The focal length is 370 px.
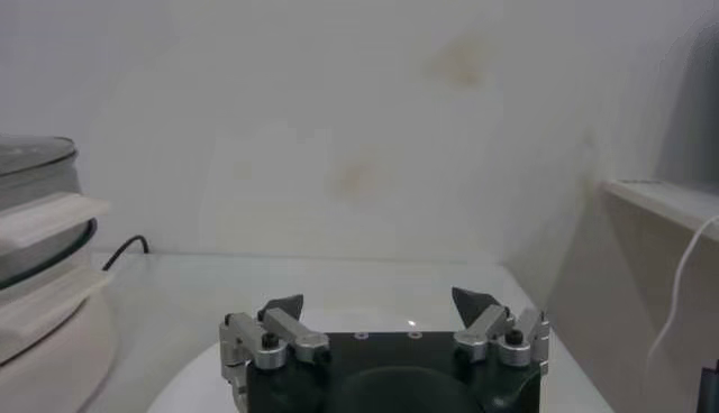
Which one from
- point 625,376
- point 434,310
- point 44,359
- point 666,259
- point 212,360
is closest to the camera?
point 44,359

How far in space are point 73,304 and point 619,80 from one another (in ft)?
2.300

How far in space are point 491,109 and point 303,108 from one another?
0.282 metres

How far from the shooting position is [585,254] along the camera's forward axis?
0.629 metres

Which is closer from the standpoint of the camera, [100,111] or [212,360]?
[212,360]

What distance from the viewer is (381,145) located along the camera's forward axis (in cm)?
57.2

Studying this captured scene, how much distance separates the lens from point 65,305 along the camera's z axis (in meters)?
0.266

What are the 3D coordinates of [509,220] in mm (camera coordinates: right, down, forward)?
(243, 12, 611)

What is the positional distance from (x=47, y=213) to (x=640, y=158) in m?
0.737

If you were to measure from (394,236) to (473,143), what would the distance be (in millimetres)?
194

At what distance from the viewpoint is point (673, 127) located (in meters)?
0.560

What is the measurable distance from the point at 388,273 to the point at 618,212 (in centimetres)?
39.4

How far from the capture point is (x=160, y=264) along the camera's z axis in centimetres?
59.7

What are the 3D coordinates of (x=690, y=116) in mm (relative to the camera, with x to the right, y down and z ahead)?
(497, -147, 555)

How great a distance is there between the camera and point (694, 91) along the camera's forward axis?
54.3cm

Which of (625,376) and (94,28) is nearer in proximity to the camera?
(94,28)

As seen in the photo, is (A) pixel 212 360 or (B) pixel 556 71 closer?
(A) pixel 212 360

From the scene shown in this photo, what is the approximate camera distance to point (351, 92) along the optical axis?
547 mm

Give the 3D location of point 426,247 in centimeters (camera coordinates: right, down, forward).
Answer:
(10.8, 5.8, 62.8)

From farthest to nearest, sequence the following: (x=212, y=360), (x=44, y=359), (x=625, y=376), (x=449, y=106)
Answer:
(x=625, y=376), (x=449, y=106), (x=212, y=360), (x=44, y=359)

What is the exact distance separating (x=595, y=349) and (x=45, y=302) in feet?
2.665

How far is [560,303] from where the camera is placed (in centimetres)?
66.0

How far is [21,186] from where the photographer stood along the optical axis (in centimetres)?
25.9
